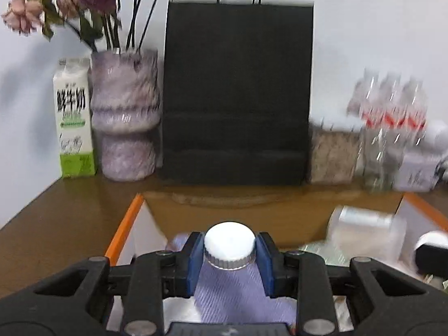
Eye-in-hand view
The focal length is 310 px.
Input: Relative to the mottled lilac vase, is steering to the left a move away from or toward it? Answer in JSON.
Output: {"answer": "toward"}
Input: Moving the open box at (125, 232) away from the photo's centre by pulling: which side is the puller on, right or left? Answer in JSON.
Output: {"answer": "left"}
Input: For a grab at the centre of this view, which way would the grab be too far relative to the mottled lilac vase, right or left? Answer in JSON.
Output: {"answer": "right"}
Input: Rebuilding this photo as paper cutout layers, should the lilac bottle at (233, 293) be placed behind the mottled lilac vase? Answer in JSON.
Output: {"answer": "no"}
